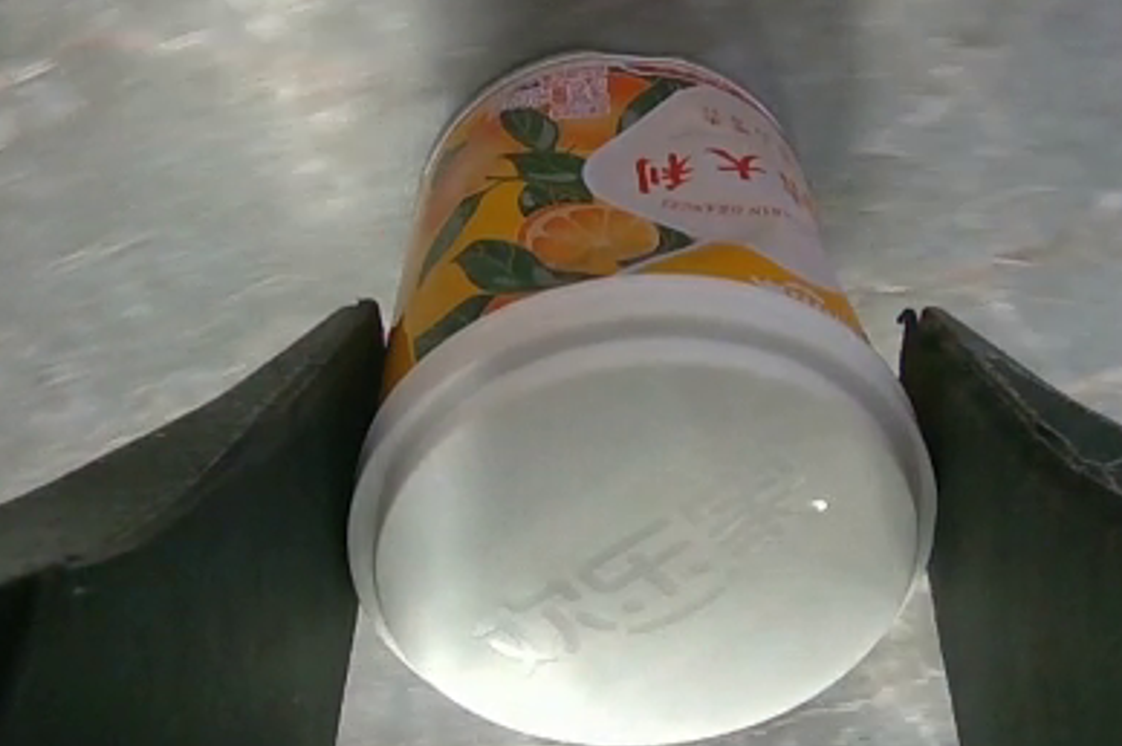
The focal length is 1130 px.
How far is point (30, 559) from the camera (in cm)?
7.1
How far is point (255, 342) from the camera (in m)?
0.197
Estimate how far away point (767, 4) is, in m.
0.169
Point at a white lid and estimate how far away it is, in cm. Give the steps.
Position in the image: (640, 527)
Edges: (354, 510), (932, 510)
Size in the image = 932 - 354 = 578 px
Actual size: about 6.2 cm
Distance from the camera = focal length * actual size / size in the image = 1130 * 6.2 / 578 = 12.1 cm
